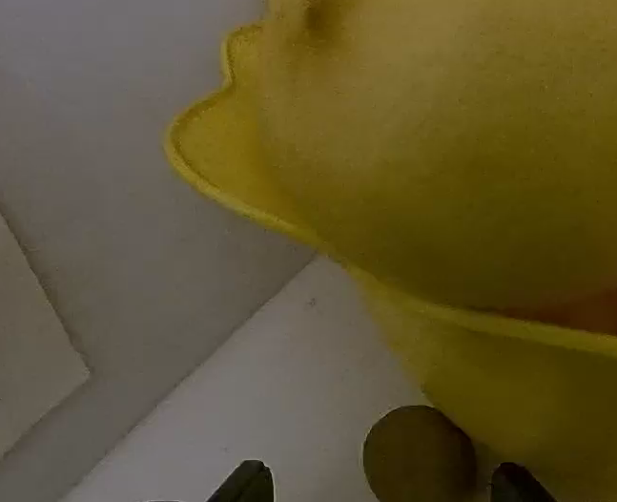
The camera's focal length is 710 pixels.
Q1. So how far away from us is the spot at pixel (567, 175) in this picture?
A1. I'd say 6.2 cm.

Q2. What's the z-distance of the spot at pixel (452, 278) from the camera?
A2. Estimated at 7.3 cm.

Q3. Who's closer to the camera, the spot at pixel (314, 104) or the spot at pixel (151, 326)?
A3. Should be the spot at pixel (314, 104).

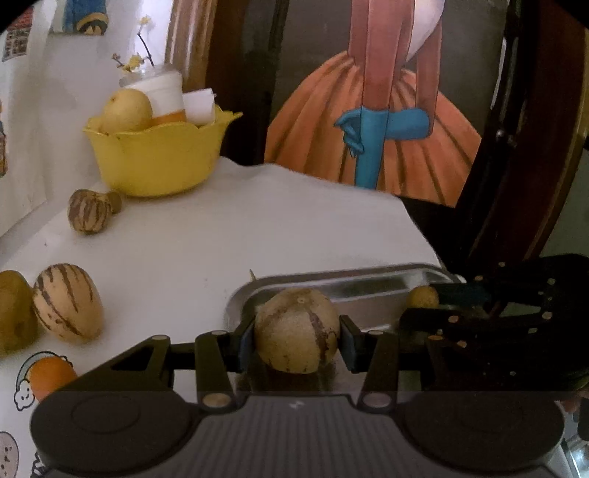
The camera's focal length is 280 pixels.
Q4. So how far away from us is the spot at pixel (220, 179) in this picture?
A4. I'd say 37.8 cm.

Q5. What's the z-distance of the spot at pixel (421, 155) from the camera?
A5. Estimated at 65.0 cm.

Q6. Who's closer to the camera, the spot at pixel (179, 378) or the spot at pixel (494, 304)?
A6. Should be the spot at pixel (179, 378).

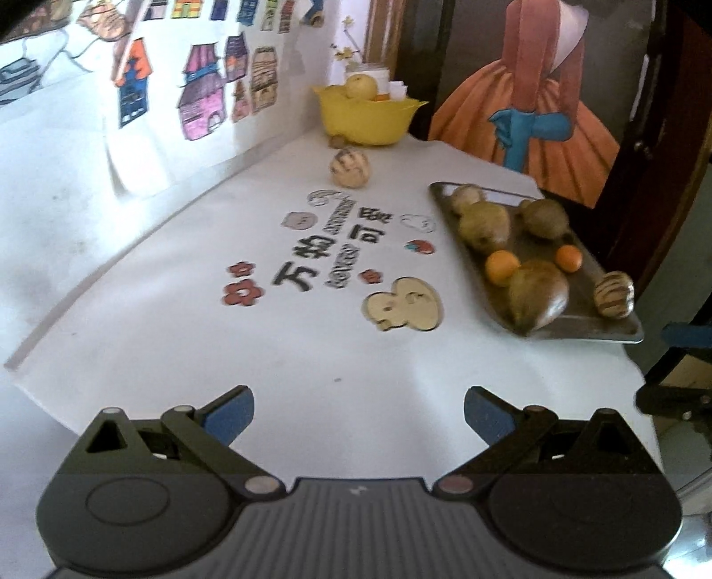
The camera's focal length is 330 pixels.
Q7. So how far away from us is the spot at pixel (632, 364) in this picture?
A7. I'd say 23.6 cm.

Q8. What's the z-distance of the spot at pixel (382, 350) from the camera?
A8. Estimated at 21.9 cm.

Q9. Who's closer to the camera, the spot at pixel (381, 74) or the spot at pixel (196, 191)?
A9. Should be the spot at pixel (196, 191).

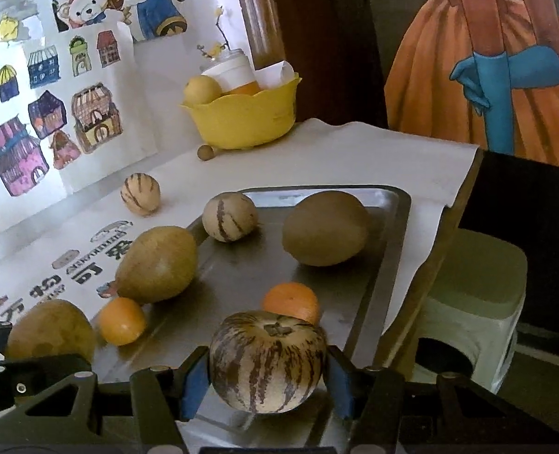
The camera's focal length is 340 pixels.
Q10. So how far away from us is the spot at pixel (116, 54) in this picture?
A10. I'd say 47.8 cm.

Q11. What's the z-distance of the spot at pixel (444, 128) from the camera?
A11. Estimated at 69.3 cm.

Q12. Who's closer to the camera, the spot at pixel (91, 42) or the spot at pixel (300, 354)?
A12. Should be the spot at pixel (300, 354).

